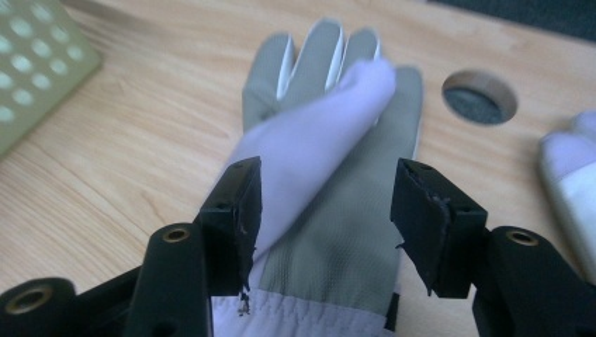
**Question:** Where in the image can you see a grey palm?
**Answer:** (x=363, y=200)

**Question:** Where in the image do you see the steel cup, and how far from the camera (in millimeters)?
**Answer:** Can't see any steel cup

